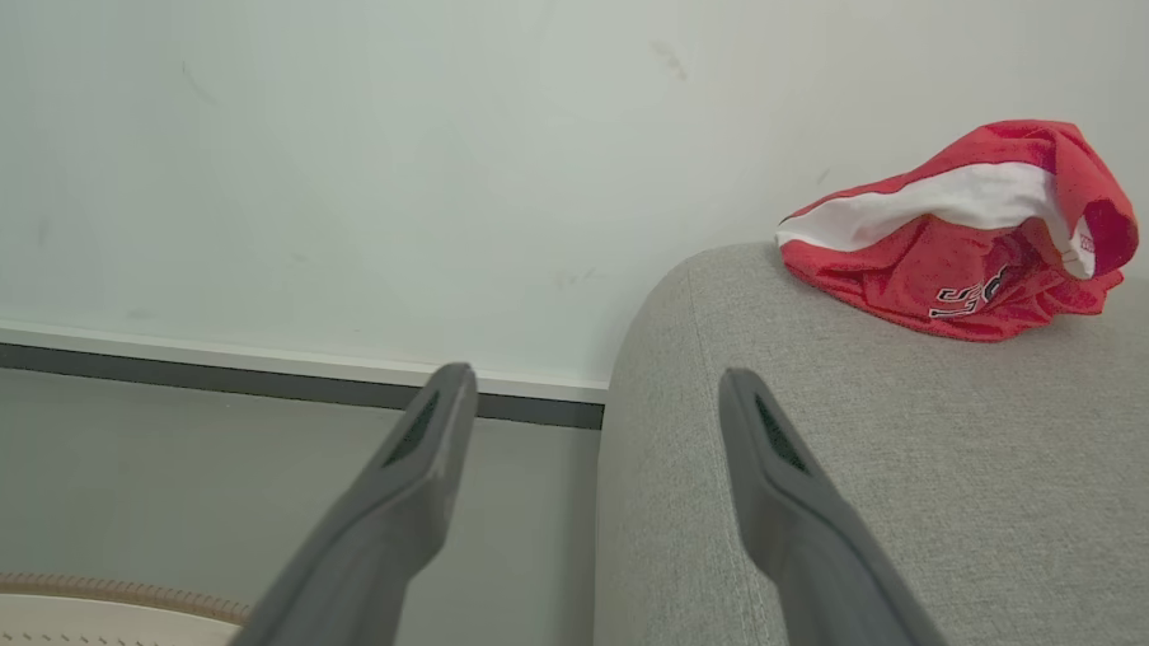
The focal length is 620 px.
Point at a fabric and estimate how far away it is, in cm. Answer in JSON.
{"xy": [981, 246], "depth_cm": 30.7}
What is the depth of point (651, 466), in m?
0.345
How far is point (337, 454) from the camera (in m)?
0.691
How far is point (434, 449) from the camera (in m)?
0.088
